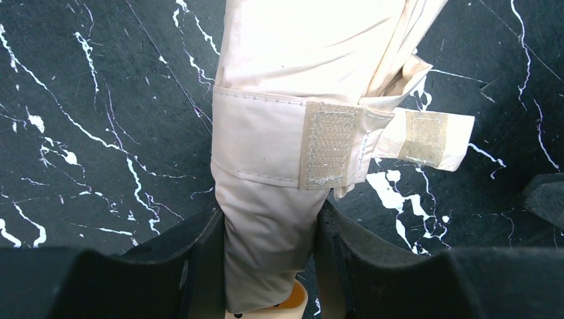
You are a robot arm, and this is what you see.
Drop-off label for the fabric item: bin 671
> The velcro strap seen at (329, 143) to point (270, 68), how far in meters?
about 0.031 m
> How far into the scene is point (435, 222), counting from the camera in meters?
about 0.166 m
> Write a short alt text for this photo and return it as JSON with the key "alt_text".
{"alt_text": "Gripper at a cream fabric item with fastening straps on a black marbled surface"}
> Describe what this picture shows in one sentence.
A dark gripper reaches in from the bottom edge around a cream-coloured fabric item with hook-and-loop straps, lying on a black marbled surface with white veins.
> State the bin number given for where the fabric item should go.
Bin 671
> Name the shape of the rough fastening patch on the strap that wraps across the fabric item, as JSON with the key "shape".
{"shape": "rectangle"}
